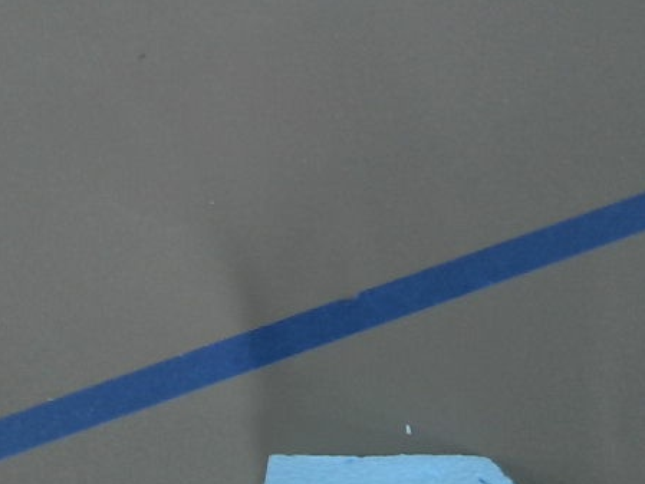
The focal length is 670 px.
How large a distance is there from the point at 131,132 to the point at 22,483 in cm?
9.4

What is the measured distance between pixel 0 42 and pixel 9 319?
7.1 centimetres

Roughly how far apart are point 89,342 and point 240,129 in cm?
6.7

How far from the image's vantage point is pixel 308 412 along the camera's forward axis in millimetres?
175

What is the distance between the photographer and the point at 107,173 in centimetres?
17.3

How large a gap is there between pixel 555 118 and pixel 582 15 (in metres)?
0.030

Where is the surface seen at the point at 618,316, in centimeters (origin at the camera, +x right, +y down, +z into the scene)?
(8.1, 2.0, 18.0)

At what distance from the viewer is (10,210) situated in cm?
17.2

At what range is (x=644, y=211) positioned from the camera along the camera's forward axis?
0.181 m

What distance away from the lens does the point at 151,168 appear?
174 millimetres

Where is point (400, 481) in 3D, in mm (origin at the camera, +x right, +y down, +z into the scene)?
(18, 56, 155)

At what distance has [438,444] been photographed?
17.8 cm

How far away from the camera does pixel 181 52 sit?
174 mm

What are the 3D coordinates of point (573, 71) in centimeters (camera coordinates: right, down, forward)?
(6.9, -4.7, 18.0)

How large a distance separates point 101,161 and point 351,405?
0.091 meters

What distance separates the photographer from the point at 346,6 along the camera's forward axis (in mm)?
177

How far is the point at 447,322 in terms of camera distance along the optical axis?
0.583 feet

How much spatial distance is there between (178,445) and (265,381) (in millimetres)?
27
